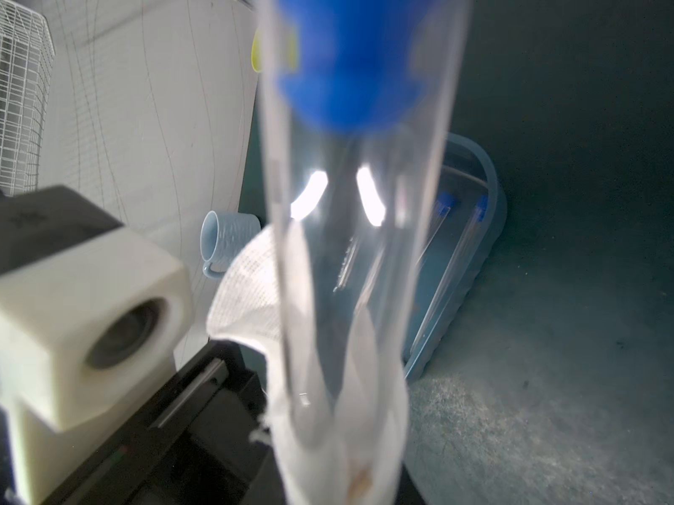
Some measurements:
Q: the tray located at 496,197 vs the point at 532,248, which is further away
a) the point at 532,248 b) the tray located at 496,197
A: a) the point at 532,248
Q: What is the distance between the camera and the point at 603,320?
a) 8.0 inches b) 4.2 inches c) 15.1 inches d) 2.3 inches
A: a) 8.0 inches
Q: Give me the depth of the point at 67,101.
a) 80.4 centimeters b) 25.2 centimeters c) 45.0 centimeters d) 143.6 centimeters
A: c) 45.0 centimeters
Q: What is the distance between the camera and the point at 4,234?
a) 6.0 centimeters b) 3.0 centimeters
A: a) 6.0 centimeters
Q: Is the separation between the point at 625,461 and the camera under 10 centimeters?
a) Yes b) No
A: b) No
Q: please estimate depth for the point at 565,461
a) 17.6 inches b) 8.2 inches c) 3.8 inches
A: b) 8.2 inches
